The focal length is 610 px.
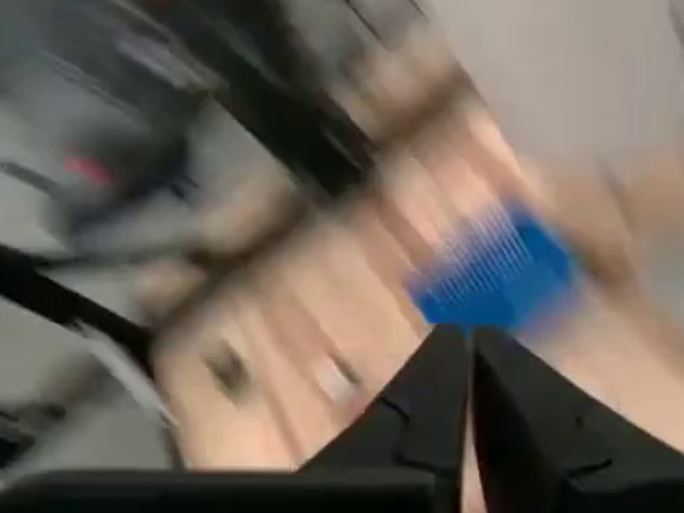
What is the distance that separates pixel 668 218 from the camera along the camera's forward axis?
54.8 cm

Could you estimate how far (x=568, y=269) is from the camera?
575 mm

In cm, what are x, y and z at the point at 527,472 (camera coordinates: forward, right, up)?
(6.8, 2.1, -2.5)

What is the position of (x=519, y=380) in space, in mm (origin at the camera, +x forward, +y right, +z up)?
(79, 24, -16)

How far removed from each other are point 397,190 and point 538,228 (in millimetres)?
239

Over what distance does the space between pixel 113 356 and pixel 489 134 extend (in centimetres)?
56.0

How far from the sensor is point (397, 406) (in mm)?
72

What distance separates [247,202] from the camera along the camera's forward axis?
0.92m

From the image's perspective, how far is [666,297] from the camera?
0.55 m

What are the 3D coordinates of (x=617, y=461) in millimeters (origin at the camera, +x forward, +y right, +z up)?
(58, 27, -20)

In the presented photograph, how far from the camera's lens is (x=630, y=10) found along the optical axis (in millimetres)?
368

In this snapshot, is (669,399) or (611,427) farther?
(669,399)

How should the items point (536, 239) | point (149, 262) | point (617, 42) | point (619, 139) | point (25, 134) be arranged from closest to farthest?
point (617, 42) → point (619, 139) → point (536, 239) → point (149, 262) → point (25, 134)

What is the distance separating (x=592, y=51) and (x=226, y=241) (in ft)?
1.92

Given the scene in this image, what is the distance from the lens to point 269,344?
2.578 feet

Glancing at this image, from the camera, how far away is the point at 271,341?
0.79 metres

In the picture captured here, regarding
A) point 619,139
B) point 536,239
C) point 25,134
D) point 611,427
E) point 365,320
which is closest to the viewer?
point 611,427

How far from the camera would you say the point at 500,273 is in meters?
0.61

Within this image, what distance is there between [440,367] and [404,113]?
784 millimetres

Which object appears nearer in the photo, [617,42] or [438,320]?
[617,42]

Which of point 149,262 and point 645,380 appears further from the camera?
point 149,262

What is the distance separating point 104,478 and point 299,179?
0.82m

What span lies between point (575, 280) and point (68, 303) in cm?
60.6
